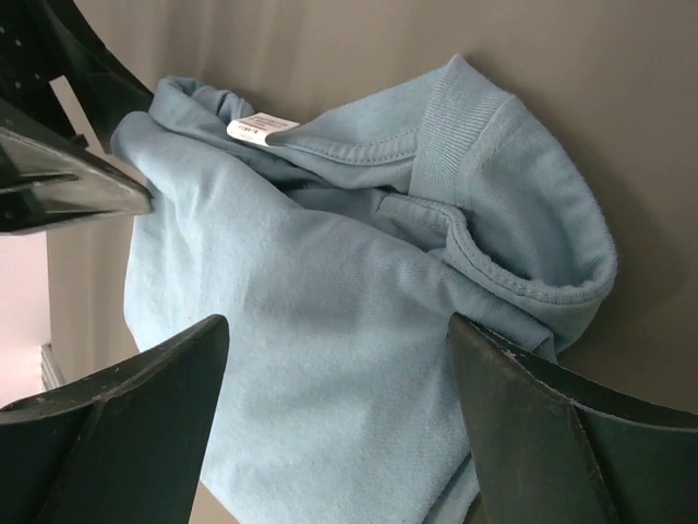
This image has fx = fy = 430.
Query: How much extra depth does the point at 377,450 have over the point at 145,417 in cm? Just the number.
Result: 5.9
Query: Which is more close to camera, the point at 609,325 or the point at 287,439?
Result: point at 609,325
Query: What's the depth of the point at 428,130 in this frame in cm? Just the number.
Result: 13.9
